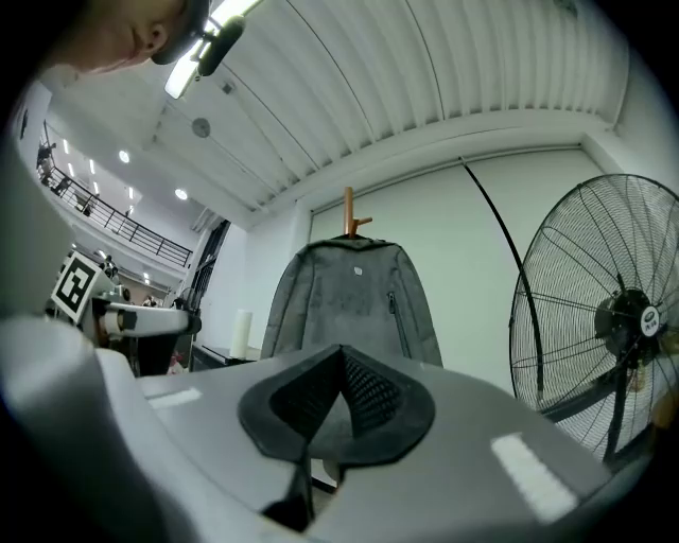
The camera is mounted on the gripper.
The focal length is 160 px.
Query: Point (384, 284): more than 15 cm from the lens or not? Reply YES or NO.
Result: YES
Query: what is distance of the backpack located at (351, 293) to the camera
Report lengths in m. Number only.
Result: 0.328
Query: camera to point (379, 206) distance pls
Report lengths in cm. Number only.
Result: 144.3
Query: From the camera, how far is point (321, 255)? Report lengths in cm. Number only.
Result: 37.5
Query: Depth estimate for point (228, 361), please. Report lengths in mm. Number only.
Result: 430
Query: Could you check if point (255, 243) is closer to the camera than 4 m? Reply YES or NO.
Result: YES
